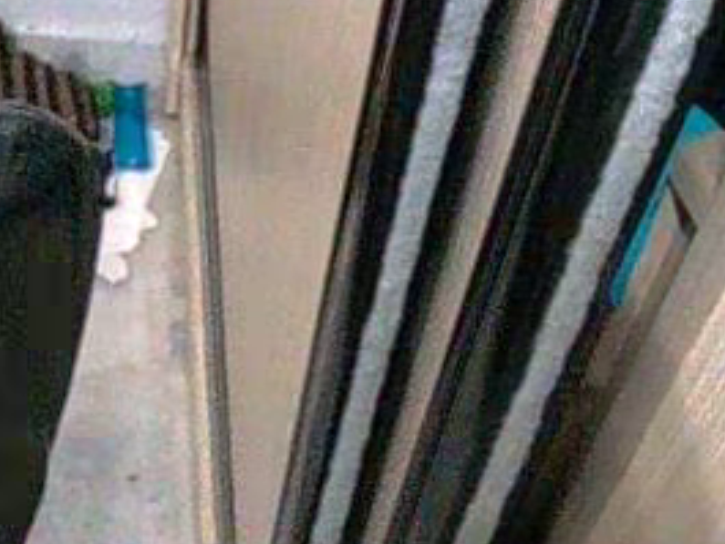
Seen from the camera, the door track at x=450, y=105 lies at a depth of 33 cm.
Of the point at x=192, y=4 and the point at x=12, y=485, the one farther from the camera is the point at x=192, y=4.
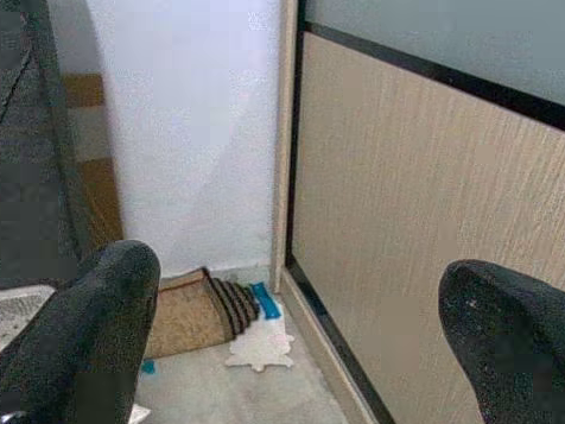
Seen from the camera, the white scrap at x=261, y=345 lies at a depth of 111 cm.
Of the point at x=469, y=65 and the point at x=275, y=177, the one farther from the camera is the point at x=275, y=177.
